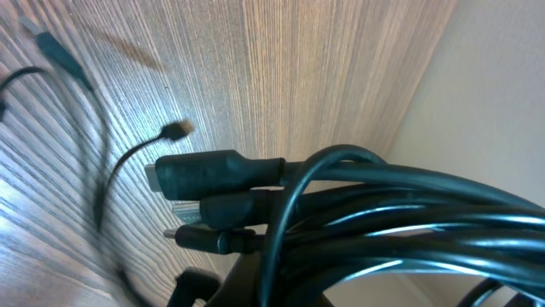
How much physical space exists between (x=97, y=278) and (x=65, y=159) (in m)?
0.20

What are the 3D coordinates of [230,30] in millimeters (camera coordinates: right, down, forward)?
(-37, -107, 237)

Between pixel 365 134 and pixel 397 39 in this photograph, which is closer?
pixel 397 39

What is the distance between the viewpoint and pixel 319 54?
0.32 metres

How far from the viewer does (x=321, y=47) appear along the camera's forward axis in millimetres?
318

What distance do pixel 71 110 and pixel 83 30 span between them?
6.1 centimetres

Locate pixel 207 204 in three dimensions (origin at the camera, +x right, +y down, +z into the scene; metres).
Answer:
(-0.024, 0.018, 0.100)

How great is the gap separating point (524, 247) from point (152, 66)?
0.783 feet

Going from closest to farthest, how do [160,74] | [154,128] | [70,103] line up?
[70,103] → [160,74] → [154,128]

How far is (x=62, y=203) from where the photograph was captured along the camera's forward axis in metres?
0.25

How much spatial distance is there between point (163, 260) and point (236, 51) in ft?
1.07

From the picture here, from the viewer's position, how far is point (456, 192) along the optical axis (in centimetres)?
8.9

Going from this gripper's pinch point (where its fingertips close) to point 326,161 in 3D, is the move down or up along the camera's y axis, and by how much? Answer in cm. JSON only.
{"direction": "up", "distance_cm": 3.1}

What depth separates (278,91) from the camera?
323mm

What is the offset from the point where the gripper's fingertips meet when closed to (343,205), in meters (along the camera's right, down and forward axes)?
(0.025, -0.016, 0.000)

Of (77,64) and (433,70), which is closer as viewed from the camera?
(77,64)

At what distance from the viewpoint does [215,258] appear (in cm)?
51.6

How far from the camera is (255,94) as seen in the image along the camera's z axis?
30.5 cm

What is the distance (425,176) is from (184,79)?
0.21m

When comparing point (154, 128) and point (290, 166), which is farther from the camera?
point (154, 128)

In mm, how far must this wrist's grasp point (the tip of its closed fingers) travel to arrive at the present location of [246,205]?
18

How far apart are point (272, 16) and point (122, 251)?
324mm

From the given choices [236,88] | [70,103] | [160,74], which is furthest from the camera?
[236,88]

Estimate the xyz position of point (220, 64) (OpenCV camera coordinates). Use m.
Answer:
(-0.049, -0.082, 0.253)

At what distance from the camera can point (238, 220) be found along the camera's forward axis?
0.10m

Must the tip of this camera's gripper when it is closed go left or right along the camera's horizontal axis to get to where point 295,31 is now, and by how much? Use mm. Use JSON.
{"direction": "right", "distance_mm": 24}

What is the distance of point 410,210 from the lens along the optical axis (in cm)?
9.0
